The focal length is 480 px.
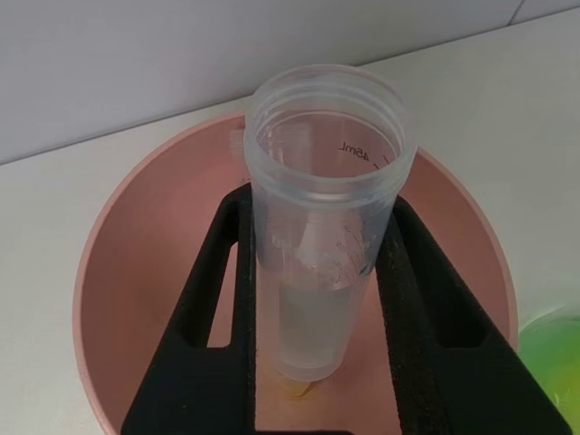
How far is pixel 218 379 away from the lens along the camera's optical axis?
0.073 meters

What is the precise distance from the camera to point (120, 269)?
18.0 cm

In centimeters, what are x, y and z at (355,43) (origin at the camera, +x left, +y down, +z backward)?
(-4.0, -10.6, -29.1)

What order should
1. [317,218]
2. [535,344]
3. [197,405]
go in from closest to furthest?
[197,405], [317,218], [535,344]

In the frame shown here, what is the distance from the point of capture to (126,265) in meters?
0.184

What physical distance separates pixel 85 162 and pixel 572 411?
281 mm

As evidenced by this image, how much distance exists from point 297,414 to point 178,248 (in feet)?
0.325

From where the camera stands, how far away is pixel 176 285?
0.217 meters

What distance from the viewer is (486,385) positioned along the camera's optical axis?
0.071m

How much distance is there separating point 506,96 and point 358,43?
10.4 cm

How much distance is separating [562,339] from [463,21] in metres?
0.203

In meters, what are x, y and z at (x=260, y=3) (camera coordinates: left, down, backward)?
(0.015, -0.106, -0.234)

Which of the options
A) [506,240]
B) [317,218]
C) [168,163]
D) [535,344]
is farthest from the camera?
[506,240]

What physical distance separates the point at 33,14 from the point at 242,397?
0.190 meters

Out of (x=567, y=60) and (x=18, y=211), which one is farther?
(x=567, y=60)

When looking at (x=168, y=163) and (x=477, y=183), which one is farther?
(x=477, y=183)

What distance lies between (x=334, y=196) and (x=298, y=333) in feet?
0.174

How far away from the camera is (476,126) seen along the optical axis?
0.298 metres

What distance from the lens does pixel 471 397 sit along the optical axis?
0.227ft

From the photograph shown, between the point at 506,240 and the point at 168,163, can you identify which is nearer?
the point at 168,163

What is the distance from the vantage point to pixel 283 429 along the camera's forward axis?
227mm

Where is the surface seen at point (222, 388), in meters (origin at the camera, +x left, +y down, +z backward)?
(0.010, 0.026, -0.071)

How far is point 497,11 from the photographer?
31.7cm
